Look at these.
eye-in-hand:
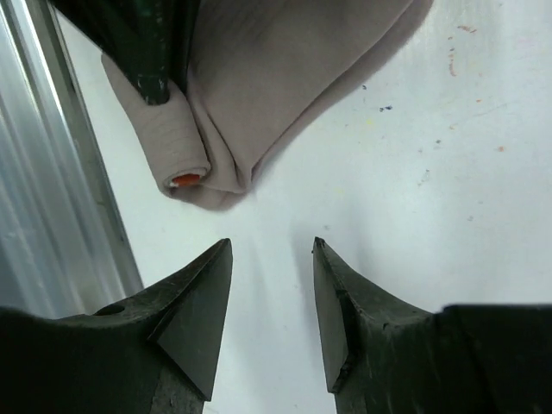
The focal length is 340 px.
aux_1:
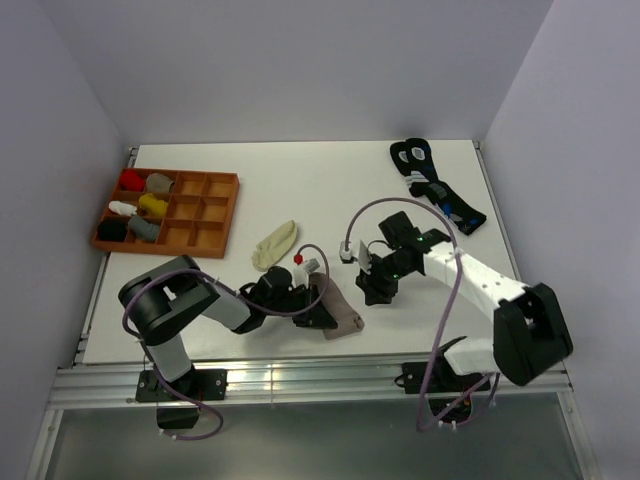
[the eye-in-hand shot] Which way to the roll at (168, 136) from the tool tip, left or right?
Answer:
left
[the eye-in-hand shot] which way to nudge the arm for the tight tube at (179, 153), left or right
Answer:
left
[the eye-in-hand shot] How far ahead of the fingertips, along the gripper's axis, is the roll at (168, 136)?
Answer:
5.8 cm
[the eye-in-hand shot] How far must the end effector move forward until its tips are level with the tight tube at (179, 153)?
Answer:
5.0 cm
